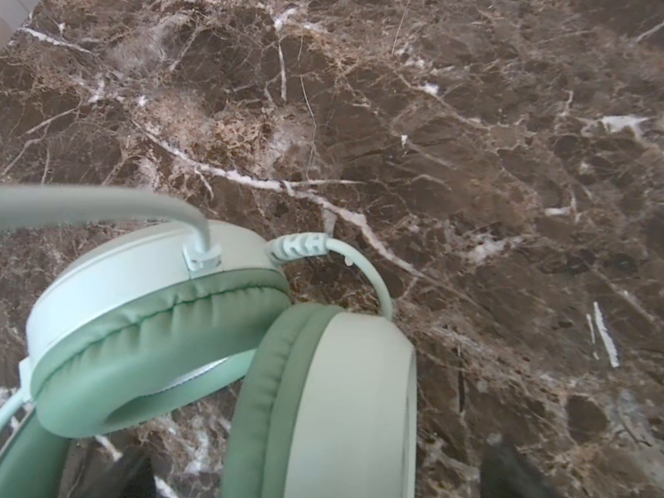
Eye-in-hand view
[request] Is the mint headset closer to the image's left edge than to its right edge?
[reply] Yes
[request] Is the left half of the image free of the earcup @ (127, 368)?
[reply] No
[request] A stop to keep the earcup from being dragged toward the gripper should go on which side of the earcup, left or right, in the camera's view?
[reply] Right
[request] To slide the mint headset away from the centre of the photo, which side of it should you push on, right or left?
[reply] Right
